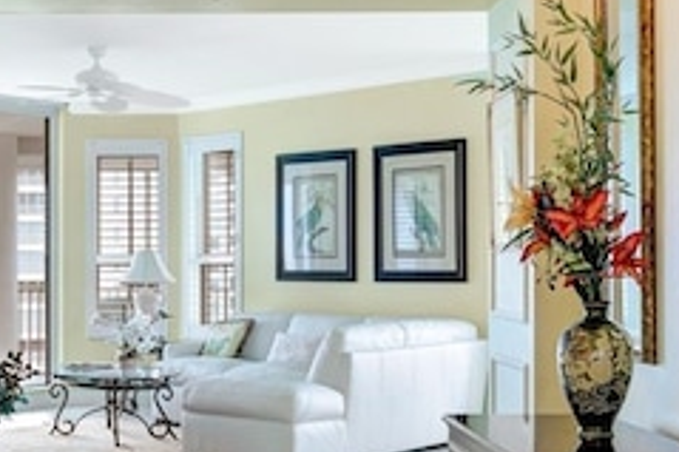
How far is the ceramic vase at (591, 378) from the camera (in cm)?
268.6
